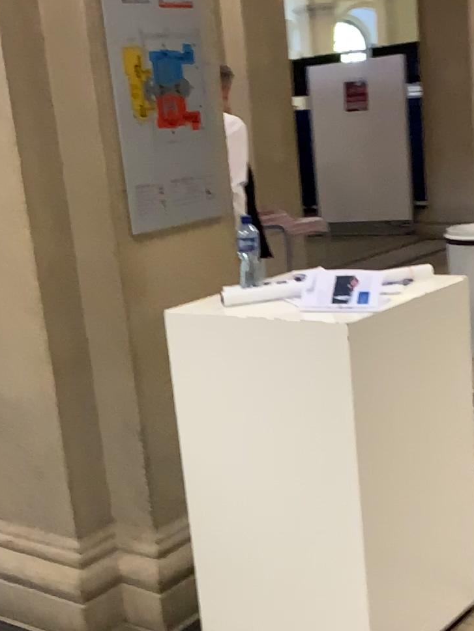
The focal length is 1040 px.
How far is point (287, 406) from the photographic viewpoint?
2.59 meters

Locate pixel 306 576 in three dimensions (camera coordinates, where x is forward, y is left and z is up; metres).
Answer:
(2.67, -0.18, -0.68)

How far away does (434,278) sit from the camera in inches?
109

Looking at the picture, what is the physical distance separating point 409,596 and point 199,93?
1620 millimetres

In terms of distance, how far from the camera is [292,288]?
2833mm

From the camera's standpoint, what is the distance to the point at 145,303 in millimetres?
3079

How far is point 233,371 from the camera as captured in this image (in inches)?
106

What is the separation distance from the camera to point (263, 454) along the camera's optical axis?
2.68 m

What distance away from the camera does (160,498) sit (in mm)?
3151

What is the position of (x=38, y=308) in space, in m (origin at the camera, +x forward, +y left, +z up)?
(3.03, 0.57, 0.02)

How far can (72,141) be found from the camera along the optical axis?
9.85 feet

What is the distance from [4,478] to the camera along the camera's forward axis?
10.8 feet

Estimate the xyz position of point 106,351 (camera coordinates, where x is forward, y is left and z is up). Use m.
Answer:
(3.07, 0.38, -0.11)
